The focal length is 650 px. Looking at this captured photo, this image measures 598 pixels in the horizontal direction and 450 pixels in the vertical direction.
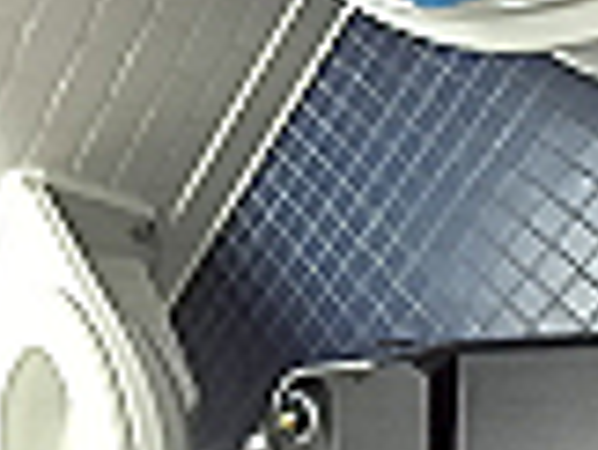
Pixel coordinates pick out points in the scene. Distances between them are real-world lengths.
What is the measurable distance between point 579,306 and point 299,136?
24.53 inches

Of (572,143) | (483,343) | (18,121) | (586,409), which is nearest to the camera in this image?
(586,409)

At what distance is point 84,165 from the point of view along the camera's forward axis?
114.9 centimetres

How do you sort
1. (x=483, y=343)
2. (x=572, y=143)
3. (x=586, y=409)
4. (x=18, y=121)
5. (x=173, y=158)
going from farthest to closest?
(x=173, y=158)
(x=18, y=121)
(x=572, y=143)
(x=483, y=343)
(x=586, y=409)

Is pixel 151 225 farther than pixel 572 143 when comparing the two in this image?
Yes

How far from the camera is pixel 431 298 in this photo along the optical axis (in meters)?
0.983

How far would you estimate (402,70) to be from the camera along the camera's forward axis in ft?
3.521

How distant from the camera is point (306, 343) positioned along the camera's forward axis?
3.829ft

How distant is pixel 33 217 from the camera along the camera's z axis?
1025mm

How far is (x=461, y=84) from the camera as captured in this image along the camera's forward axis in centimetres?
98.2

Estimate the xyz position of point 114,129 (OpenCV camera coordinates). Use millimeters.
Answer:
(-315, -167, 1132)

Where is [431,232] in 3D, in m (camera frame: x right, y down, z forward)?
(0.209, 0.011, 0.995)

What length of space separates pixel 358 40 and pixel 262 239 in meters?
0.428

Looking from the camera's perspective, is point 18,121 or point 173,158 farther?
point 173,158

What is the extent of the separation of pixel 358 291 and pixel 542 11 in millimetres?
698

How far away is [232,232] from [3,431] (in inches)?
21.46

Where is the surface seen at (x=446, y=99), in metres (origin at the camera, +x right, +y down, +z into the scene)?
(0.236, -0.200, 1.001)

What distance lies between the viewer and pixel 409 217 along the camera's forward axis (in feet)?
3.376

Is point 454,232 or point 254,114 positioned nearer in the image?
point 454,232

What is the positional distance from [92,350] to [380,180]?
0.521m

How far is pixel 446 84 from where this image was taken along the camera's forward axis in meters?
1.004

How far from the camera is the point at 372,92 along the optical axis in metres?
1.117

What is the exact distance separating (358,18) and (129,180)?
0.519m
